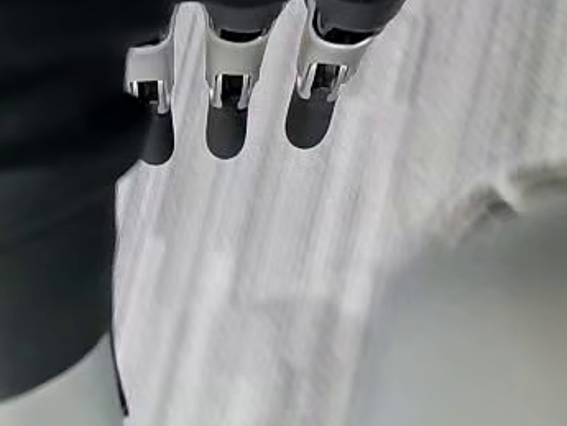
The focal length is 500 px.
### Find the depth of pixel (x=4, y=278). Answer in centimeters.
about 5.6 cm

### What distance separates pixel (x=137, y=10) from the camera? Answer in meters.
about 0.057 m

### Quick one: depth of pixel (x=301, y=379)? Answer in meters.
about 0.604 m

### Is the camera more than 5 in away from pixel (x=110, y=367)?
no

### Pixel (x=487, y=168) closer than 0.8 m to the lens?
yes

